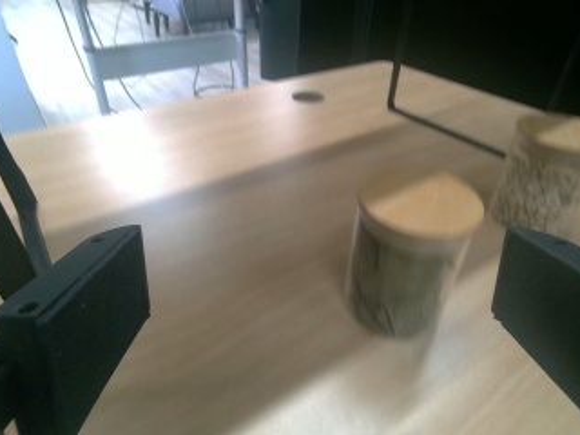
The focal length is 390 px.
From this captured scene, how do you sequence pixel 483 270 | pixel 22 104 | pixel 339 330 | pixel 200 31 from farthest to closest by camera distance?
pixel 200 31 > pixel 22 104 > pixel 483 270 > pixel 339 330

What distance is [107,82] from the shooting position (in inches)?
94.99

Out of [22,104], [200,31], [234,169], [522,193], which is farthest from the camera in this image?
[200,31]

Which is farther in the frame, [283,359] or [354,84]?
[354,84]

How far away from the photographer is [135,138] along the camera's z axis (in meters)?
0.450

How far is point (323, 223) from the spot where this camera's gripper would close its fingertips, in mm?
220

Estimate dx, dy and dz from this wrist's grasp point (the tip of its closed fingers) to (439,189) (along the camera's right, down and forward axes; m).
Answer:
(0.075, -0.022, 0.108)

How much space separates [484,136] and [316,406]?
0.411 meters

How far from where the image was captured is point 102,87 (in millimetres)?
1746

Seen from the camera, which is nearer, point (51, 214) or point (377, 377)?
point (377, 377)

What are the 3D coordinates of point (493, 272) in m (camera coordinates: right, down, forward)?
(0.151, 0.041, 0.292)

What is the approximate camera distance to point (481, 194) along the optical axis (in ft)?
1.235

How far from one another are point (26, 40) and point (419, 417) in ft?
13.560

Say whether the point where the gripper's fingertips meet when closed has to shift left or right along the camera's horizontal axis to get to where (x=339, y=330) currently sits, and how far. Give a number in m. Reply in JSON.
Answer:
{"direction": "right", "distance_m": 0.022}

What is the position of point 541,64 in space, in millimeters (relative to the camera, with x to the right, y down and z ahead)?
(384, -234, 600)

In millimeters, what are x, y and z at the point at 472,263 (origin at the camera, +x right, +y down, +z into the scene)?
(138, 35, 298)

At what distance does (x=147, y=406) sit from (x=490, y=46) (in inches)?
28.03

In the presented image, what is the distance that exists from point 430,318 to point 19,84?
5.828 ft

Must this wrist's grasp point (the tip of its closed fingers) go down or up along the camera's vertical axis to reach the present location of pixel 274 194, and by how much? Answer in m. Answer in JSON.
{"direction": "up", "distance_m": 0.027}

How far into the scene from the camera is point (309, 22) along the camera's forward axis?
5.350ft

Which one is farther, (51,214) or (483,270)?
(51,214)

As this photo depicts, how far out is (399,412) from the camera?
0.670 feet

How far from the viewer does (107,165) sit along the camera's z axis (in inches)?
15.67

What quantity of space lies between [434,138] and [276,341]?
1.132 feet

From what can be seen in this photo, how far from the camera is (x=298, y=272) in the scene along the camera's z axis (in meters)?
0.285

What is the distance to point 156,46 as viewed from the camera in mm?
1815

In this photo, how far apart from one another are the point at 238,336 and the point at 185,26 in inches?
134.98
